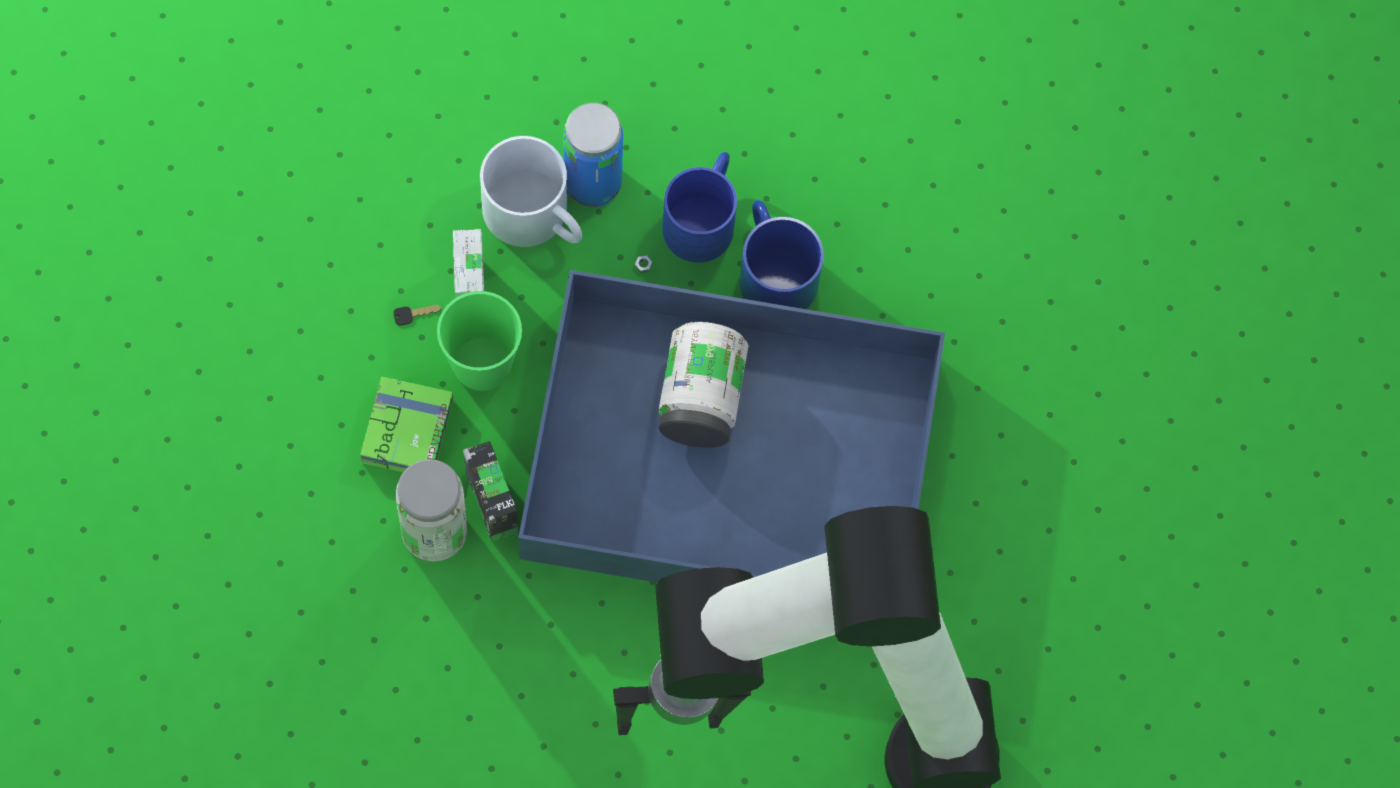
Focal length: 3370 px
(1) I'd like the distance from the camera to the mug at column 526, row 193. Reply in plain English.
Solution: Somewhere near 3.66 metres.
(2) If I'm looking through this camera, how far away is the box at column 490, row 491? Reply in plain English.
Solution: That's 3.47 metres.
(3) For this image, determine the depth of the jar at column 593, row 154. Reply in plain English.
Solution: Looks like 3.53 metres.
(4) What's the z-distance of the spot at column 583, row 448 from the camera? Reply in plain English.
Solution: 3.56 metres, roughly.
